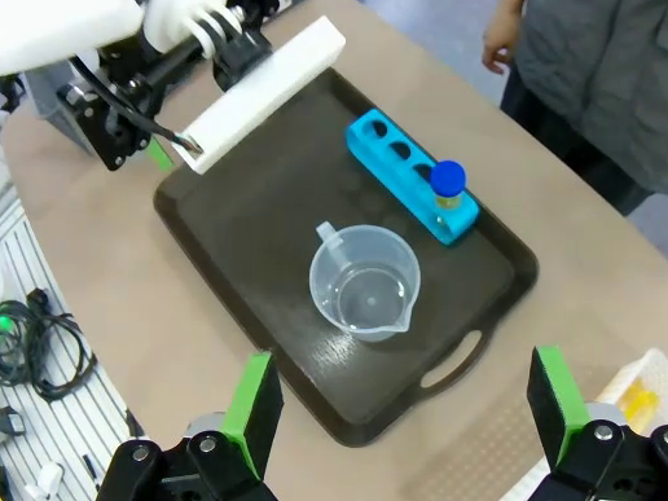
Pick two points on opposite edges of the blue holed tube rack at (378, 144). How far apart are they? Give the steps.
Real size ≈ 17.3 cm
Edge pixels: (362, 116), (470, 225)
Size in the image = √((470 - 362)² + (225 - 116)²) = 153 px
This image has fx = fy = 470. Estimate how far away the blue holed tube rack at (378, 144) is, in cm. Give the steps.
Depth = focal length · real size / size in the image = 470 · 17.3 / 153 = 53.1 cm
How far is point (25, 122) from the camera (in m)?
0.61
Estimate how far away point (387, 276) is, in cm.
51.0
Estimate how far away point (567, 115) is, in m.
0.64
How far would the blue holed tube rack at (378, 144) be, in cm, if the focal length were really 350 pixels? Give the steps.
Depth = focal length · real size / size in the image = 350 · 17.3 / 153 = 39.6 cm
